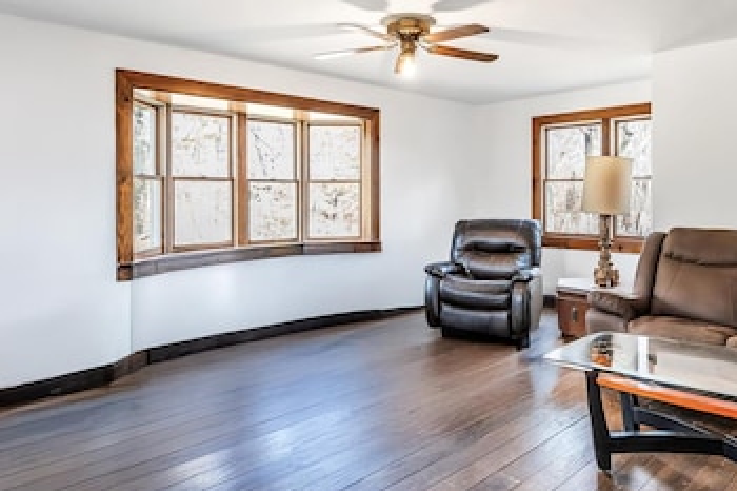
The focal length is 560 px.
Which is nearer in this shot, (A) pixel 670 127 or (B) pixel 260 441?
(B) pixel 260 441

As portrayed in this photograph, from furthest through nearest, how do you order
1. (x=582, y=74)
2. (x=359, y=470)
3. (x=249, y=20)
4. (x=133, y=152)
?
(x=582, y=74), (x=133, y=152), (x=249, y=20), (x=359, y=470)

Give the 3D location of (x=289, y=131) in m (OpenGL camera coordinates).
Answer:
(-0.74, 1.12, -5.37)

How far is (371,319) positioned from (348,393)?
2.15 metres

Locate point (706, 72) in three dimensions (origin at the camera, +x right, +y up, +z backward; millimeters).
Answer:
(2540, 1298, -3920)

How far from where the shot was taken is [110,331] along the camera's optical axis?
4.11 m

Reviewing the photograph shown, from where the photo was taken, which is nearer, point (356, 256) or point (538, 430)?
point (538, 430)

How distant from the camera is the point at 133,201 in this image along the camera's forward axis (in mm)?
4201

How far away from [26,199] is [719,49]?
192 inches

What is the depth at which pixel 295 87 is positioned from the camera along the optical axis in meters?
5.06

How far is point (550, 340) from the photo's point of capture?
4.86m

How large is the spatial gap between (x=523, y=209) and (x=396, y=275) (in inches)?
67.2

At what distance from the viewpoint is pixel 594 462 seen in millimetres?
2648

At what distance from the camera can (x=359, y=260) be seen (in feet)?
18.9

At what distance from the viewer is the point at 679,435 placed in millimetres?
2544

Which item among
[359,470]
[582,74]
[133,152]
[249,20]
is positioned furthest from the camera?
[582,74]

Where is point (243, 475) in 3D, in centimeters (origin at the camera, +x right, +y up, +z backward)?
(-55, -102, -266)

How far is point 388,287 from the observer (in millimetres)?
5982

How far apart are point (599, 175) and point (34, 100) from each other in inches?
158

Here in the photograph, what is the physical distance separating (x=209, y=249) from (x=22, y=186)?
1538mm

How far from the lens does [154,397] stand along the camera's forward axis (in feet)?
12.2

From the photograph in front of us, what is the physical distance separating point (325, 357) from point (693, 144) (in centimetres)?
326
